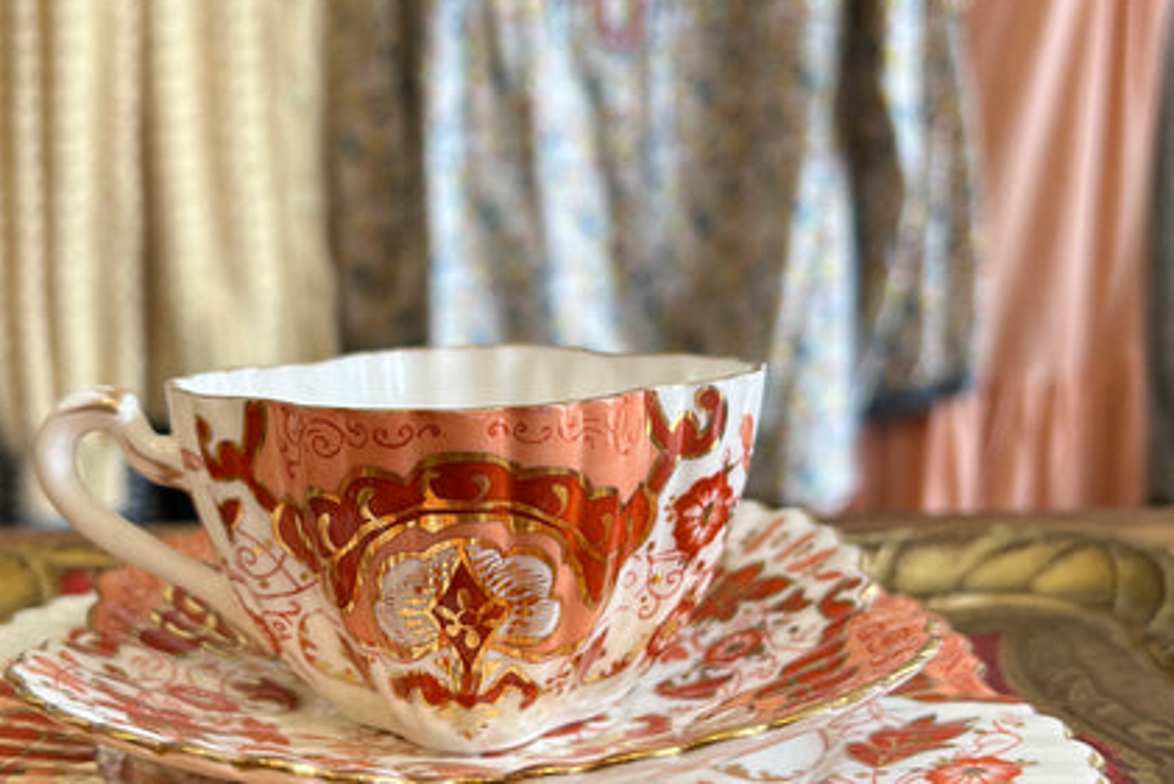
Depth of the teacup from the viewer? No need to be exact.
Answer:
Depth: 324 millimetres.
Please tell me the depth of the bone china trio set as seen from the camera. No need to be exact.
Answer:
About 335 millimetres.
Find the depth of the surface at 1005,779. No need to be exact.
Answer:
321 millimetres, roughly.
